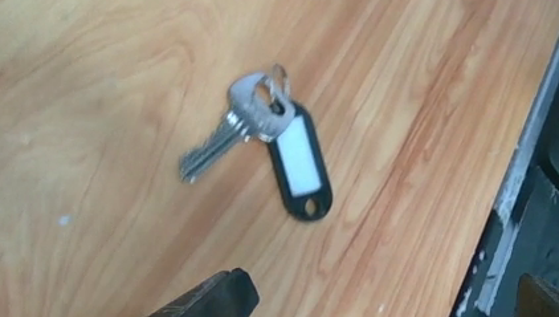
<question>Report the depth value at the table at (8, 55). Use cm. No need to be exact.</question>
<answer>About 18 cm</answer>
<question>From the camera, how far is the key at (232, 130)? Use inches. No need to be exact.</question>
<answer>About 8 in</answer>
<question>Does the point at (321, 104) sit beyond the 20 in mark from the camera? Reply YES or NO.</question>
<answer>NO</answer>
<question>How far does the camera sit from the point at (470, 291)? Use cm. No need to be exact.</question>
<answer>About 27 cm</answer>
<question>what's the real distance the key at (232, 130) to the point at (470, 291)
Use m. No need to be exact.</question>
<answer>About 0.14 m</answer>
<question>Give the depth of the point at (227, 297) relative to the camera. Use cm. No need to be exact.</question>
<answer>About 14 cm</answer>
